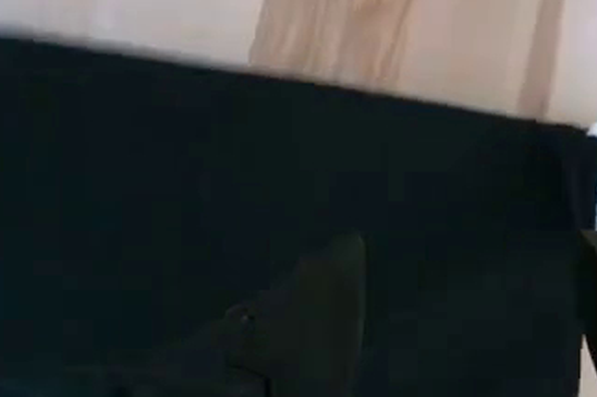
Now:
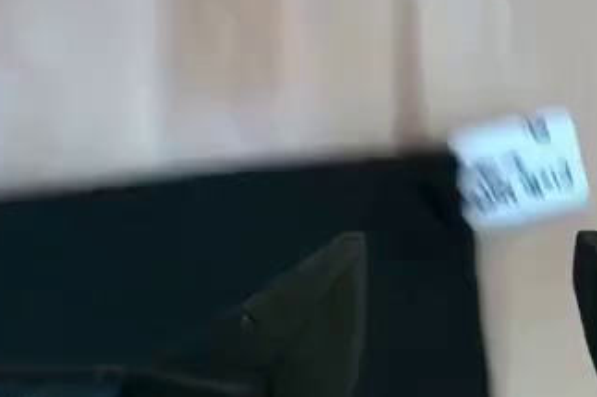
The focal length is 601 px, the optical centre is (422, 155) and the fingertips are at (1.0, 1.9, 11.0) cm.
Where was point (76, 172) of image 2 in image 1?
[129, 40]
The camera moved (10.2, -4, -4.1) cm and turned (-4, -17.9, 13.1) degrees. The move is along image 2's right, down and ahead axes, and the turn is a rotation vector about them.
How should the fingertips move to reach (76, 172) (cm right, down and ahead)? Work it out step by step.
Same point in image 1: (129, 40)
Lens distortion: small
Without the rotation = (129, 40) rotated by (4, 17.9, -13.1) degrees = (312, 53)
Shift in x = 312 - 76 = 236 px
Pixels from centre = 312 - 422 = -110 px
Depth = (focal length * move right - pixels from centre * move ahead) / shift = (601 * 10.2 - (-110) * (-4.1)) / 236 = (6130.2 - 451) / 236 = 5679.2 / 236 = 24.1 cm
Right of the camera = (x - centre x) * depth / focal length = (76 - 422) * 24.1 / 601 = -13.9 cm
Down from the camera = (y - centre y) * depth / focal length = (172 - 155) * 24.1 / 601 = 0.7 cm
Offset = (right, down, depth) - fingertips = (-13.9, 0.7, 24.1) - (1.0, 1.9, 11.0) = (-14.9, -1.2, 13.1) cm
Between the fingers? no
